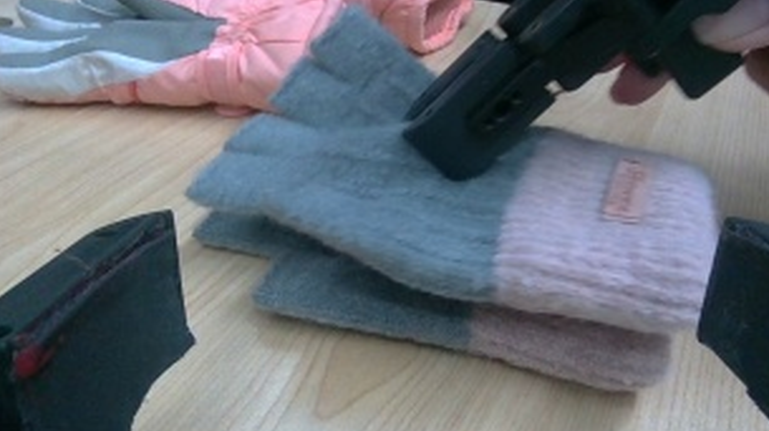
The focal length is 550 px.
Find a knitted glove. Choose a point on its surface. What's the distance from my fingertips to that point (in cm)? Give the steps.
Where the fingertips would meet: at (440, 248), depth ≈ 11.2 cm
Knitted glove: at (318, 286), depth ≈ 16.4 cm
Ahead = object depth - fingertip depth = 16.4 - 11.2 = 5.2 cm
Right of the fingertips ≈ -3.1 cm
Down from the fingertips ≈ 1.4 cm
Total distance = √(ahead² + right² + down²) = √(5.2² + (-3.1)² + 1.4²) = 6.2 cm
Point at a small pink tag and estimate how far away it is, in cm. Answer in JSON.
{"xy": [629, 182], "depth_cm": 15.2}
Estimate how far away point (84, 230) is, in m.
0.201
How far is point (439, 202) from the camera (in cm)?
15.2
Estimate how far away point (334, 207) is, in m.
0.150
